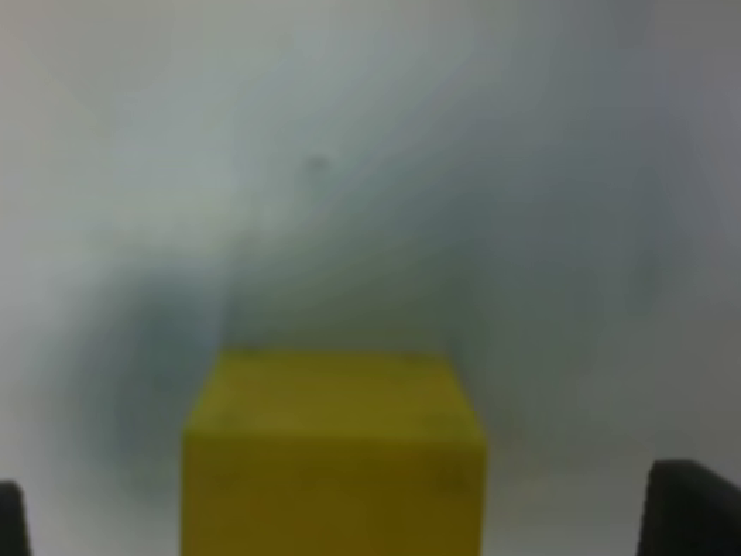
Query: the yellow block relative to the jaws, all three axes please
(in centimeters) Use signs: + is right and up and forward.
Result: (0.1, 1.1, -0.3)
